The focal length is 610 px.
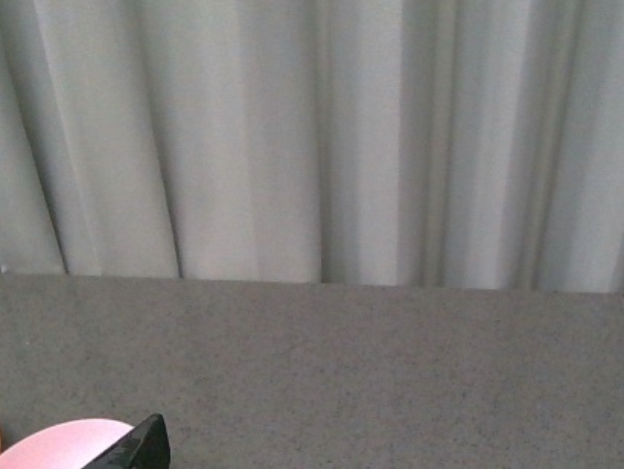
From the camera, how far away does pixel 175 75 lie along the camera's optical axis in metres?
0.663

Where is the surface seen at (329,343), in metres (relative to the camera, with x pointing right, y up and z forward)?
(0.019, -0.114, 0.627)

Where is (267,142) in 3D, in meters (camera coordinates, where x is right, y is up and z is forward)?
(-0.047, 0.097, 0.667)

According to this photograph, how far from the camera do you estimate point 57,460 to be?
454mm

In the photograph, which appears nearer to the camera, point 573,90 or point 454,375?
point 454,375

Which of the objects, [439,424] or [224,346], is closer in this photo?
[439,424]

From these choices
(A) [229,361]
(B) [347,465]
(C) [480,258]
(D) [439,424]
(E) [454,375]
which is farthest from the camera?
(C) [480,258]

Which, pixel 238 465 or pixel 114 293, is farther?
pixel 114 293

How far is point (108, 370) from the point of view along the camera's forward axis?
602 millimetres

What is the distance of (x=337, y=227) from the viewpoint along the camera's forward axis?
733 mm

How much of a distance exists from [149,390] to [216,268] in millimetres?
221

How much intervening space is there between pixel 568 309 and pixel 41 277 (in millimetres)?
646

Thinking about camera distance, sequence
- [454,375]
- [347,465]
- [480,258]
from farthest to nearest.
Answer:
[480,258] > [454,375] > [347,465]

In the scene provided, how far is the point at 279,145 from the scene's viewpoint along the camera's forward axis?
67.0cm

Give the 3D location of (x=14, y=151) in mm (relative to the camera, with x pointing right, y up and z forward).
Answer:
(-332, 91, 713)

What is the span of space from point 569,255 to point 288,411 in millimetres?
406

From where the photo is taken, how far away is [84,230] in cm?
75.8

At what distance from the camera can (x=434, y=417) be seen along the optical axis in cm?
51.5

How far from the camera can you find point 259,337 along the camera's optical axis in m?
0.644

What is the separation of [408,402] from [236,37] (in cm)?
39.0

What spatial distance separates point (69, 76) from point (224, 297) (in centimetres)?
28.3

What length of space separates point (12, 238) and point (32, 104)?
0.555 feet

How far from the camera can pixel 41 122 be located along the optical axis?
709 millimetres
